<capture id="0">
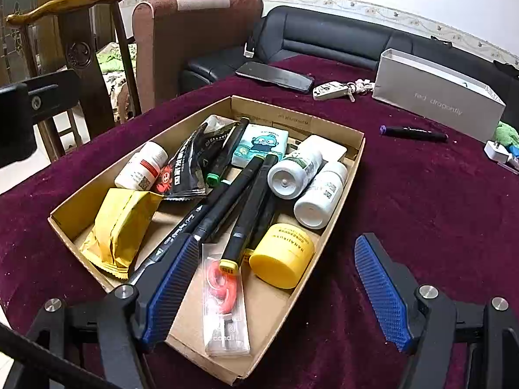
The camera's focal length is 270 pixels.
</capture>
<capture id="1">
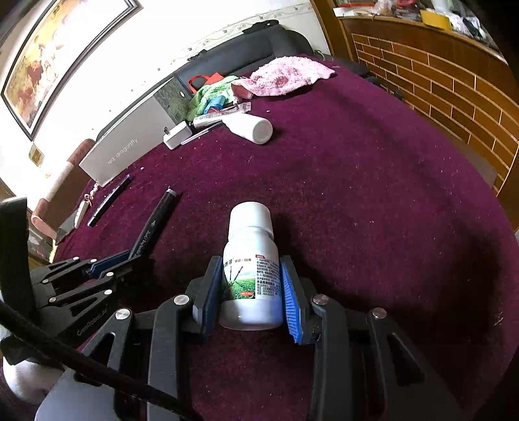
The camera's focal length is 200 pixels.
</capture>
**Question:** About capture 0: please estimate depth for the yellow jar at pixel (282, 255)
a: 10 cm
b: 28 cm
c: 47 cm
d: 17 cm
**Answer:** d

